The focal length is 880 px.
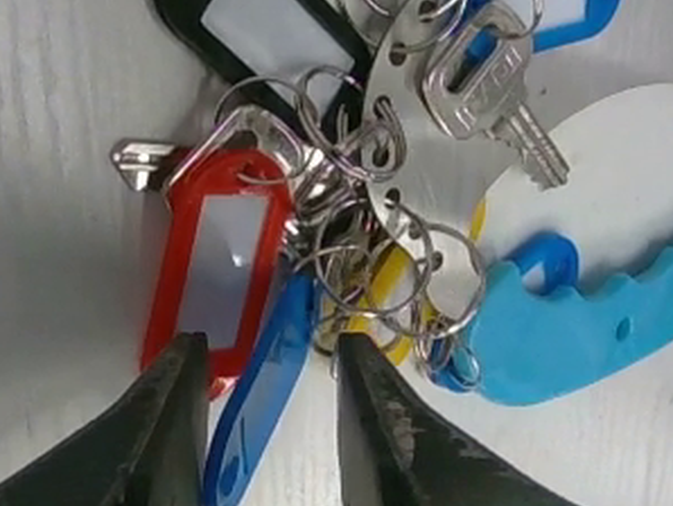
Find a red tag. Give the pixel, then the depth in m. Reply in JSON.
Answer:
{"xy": [217, 263], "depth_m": 0.145}

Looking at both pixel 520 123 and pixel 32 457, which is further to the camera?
pixel 520 123

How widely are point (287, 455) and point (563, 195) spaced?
0.286 ft

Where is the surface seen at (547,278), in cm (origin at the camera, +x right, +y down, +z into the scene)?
(4.8, 0.6, 20.5)

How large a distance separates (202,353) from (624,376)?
6.01 inches

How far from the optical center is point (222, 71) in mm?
138

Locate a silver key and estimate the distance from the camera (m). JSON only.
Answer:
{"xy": [484, 86], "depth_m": 0.166}

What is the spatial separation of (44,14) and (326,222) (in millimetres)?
60

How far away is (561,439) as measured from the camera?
0.785ft

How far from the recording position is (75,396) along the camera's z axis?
0.464 ft

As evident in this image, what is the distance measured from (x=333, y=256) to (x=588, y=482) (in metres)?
0.138

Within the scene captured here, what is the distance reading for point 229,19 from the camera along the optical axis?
0.138m

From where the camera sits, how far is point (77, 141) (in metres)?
0.129

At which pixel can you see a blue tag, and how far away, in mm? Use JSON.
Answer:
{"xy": [260, 416], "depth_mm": 147}

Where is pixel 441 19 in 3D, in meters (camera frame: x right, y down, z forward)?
(0.019, -0.042, 0.158)

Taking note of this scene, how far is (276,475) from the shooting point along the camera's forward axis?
176mm

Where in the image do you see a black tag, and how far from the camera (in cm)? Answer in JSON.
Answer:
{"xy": [251, 3], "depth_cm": 14.0}

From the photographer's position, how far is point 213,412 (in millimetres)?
155

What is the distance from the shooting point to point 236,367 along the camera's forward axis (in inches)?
5.96

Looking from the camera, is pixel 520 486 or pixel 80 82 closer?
pixel 520 486

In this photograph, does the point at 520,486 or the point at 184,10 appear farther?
the point at 184,10
